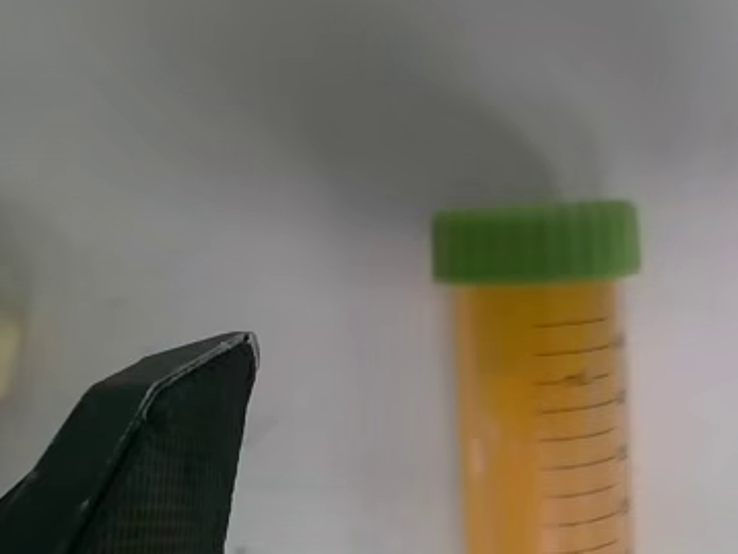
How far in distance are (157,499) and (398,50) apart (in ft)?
0.31

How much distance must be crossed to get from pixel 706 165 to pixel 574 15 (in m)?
0.04

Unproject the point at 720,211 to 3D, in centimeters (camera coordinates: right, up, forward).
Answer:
(6.1, 1.2, 13.6)

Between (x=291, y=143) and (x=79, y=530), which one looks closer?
(x=79, y=530)

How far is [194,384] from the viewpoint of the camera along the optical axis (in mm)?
85

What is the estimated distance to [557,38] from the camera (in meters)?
0.14

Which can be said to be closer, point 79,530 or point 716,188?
point 79,530

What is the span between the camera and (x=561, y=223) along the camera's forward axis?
0.388 feet

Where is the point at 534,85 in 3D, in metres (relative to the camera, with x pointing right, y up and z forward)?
(0.029, 0.034, 0.142)

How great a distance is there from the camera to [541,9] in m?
0.14

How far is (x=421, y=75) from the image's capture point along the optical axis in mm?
144

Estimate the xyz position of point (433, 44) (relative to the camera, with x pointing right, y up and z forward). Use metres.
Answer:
(0.012, 0.041, 0.143)

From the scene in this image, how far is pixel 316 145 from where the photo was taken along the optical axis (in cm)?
14.6

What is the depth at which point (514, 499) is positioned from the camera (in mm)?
128

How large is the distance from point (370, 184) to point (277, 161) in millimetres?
17

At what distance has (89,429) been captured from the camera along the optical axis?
0.237 feet

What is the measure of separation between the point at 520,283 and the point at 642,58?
2.00 inches

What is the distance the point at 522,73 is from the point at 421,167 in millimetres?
24

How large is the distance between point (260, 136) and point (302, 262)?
0.076ft

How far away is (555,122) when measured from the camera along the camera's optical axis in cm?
14.1
